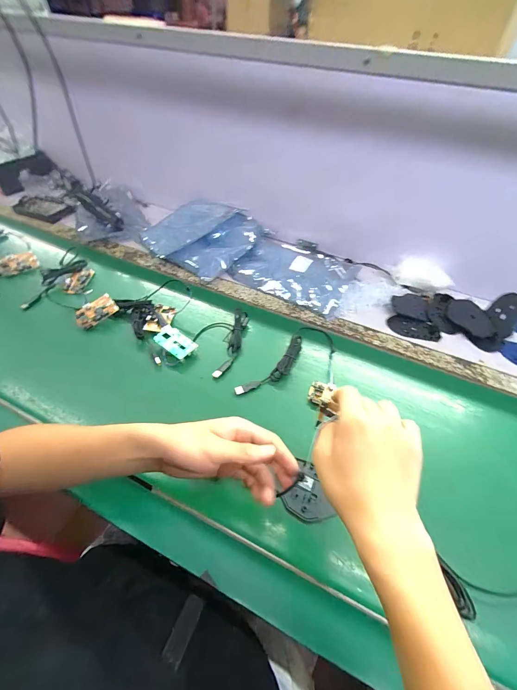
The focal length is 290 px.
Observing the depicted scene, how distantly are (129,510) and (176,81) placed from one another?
1.00 meters

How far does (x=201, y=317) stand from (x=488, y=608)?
60.4 cm

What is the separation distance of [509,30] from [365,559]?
4.810 ft

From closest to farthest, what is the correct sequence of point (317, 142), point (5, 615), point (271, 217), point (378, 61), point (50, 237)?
point (5, 615), point (378, 61), point (317, 142), point (50, 237), point (271, 217)

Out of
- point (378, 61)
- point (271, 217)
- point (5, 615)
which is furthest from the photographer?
point (271, 217)

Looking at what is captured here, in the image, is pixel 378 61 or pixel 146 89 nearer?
pixel 378 61

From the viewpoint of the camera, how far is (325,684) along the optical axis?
824 mm

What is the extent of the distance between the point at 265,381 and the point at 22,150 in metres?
1.28

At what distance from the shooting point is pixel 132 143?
109.0 cm

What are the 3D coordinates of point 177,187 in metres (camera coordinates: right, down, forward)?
(-0.338, -0.659, 1.224)

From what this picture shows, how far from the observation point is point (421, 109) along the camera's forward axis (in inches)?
22.72

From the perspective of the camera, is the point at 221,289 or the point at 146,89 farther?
the point at 146,89

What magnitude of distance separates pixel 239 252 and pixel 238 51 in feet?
1.36

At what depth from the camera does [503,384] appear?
54.8 centimetres

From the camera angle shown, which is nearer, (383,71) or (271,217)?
(383,71)

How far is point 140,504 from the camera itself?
1.262 feet

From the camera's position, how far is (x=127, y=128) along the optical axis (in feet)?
3.38

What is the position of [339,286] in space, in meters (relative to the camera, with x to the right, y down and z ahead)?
(0.186, -0.133, 0.667)

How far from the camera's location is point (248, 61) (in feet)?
2.13

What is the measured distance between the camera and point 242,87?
71.0 cm

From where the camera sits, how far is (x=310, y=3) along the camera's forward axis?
1130mm

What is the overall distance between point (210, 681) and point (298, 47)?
1023 millimetres

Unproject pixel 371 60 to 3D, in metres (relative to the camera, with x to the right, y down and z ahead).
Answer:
(0.207, -0.520, 0.535)
